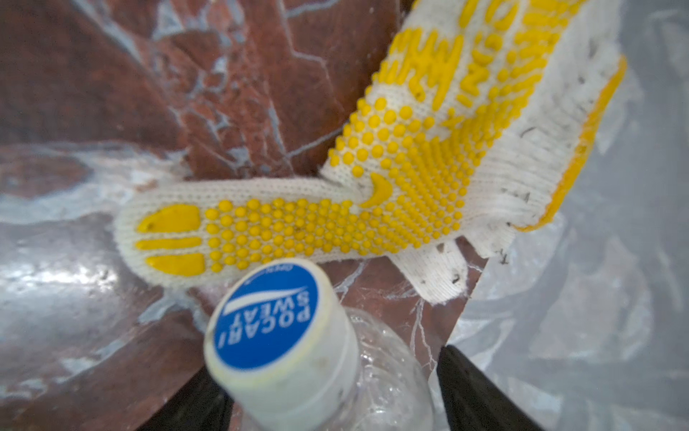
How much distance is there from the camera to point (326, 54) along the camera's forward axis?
0.222 feet

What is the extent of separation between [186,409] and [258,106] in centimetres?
7.7

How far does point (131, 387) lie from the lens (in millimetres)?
83

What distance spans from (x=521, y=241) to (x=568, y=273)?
3.4cm

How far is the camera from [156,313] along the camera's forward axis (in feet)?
0.25

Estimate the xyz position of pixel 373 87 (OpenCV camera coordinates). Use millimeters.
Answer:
(11, -34, 68)

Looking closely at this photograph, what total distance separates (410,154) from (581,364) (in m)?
0.20

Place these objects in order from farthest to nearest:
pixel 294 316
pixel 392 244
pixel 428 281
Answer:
pixel 428 281, pixel 392 244, pixel 294 316

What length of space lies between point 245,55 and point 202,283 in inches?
2.37

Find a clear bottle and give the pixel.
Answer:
(380, 372)

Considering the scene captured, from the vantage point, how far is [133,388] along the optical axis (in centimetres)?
8.4

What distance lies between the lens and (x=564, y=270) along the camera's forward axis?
0.17m

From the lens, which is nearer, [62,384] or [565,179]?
[62,384]

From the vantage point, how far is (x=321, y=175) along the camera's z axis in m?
0.07

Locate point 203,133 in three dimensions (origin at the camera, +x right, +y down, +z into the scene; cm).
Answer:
(-3.4, -2.0, 6.3)

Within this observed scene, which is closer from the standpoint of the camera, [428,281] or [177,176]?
[177,176]

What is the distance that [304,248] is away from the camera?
0.08m

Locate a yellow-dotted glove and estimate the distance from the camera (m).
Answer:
[372,208], 0.078 m

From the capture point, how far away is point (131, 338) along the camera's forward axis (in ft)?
0.25
